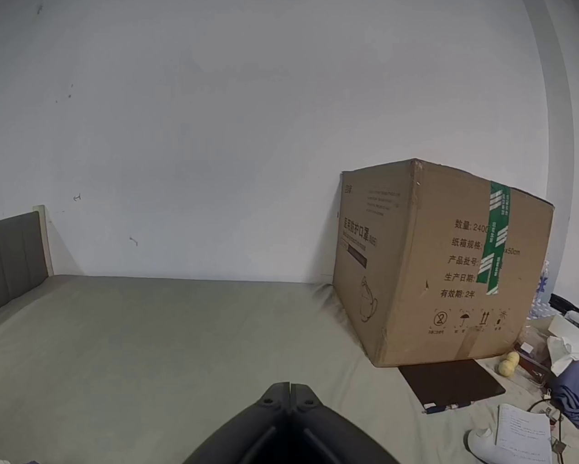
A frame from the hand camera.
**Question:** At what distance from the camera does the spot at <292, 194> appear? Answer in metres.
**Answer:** About 1.089 metres from the camera.

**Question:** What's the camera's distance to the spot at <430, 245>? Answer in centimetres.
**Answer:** Depth: 50.9 centimetres.

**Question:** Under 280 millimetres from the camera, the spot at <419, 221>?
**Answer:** No.

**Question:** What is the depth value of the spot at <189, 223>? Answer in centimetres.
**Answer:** Estimated at 107.5 centimetres.

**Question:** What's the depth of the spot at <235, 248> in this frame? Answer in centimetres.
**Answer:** Roughly 110.8 centimetres from the viewpoint.

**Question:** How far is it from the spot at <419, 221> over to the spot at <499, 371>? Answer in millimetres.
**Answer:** I get 508 millimetres.

